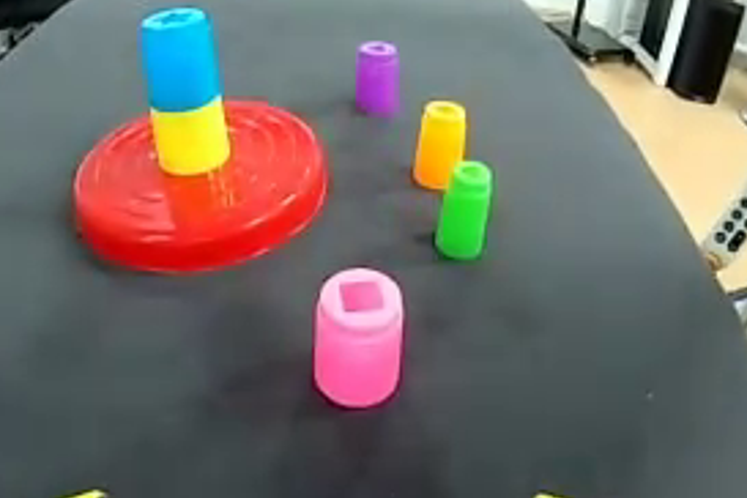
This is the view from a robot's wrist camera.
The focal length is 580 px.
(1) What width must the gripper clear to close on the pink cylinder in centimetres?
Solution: 4
